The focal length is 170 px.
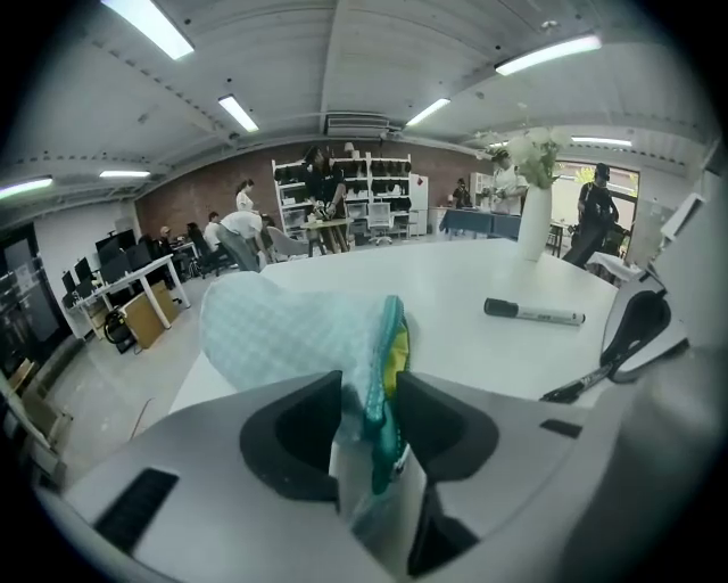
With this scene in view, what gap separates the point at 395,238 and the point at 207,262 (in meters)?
4.312

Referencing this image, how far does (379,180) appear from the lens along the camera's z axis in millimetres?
3494

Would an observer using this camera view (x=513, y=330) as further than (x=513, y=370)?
Yes

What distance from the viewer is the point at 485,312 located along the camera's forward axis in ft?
0.582

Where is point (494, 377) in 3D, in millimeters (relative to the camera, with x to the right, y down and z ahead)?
(101, 69, 109)

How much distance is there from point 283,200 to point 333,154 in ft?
5.156

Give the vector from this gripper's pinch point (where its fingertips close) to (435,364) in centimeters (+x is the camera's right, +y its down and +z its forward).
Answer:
(4.9, 0.8, 2.0)

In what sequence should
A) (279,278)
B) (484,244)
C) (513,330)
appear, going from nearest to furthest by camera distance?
(513,330)
(279,278)
(484,244)

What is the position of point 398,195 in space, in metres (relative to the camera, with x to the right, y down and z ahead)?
(0.759, -2.262, 3.729)

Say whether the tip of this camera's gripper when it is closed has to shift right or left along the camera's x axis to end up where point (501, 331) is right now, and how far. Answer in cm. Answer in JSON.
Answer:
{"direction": "right", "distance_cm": 13.3}

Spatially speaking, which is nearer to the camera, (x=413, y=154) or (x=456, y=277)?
(x=456, y=277)

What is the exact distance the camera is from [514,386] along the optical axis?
9.8 cm

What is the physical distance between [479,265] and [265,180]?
460.9cm

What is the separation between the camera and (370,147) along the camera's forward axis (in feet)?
11.135

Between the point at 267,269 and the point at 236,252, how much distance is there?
7.195 ft

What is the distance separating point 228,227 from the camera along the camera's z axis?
179.2cm

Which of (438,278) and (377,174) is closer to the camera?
(438,278)

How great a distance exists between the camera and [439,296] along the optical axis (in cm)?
22.3

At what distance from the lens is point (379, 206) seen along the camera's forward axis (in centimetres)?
324.9

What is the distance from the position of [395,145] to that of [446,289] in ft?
15.799

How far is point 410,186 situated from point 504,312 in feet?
15.021

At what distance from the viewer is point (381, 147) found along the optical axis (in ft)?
11.221

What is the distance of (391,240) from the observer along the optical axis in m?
3.883

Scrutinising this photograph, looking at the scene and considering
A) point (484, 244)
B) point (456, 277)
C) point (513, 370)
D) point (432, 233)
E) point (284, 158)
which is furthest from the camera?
point (432, 233)

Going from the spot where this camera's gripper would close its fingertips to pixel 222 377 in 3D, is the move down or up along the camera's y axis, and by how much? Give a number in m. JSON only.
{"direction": "down", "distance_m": 0.029}

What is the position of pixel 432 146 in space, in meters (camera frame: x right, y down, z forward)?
(1.749, -3.821, 3.581)

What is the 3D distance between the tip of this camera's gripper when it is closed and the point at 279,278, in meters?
0.288
